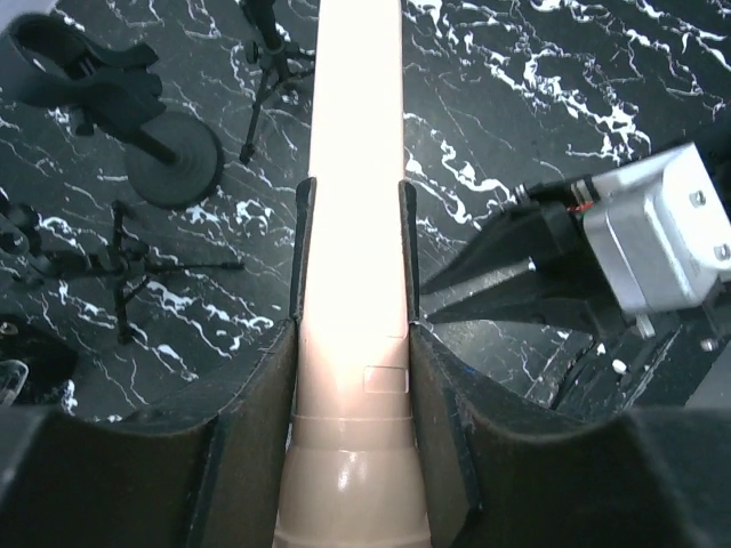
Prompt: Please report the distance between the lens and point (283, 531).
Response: Point (283, 531) is at a depth of 11.4 centimetres.

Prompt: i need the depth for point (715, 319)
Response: The z-distance from the camera to point (715, 319) is 14.6 centimetres.

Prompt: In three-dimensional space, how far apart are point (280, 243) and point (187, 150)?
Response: The direct distance between point (280, 243) and point (187, 150) works out to 14.4 centimetres.

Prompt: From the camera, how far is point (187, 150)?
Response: The range from the camera to point (187, 150) is 49.2 centimetres.

